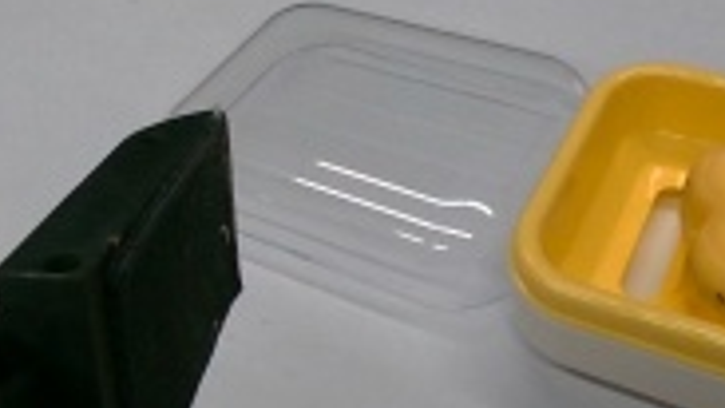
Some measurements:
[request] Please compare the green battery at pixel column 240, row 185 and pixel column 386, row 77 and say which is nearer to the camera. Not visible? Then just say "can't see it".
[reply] can't see it
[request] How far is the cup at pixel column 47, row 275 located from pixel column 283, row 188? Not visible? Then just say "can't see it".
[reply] can't see it
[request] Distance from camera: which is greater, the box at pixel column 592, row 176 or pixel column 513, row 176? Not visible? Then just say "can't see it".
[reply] pixel column 513, row 176
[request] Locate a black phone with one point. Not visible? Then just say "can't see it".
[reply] can't see it
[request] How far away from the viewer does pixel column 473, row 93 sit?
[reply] 0.306 m
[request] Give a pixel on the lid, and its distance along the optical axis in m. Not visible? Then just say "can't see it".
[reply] column 394, row 144, 0.295 m
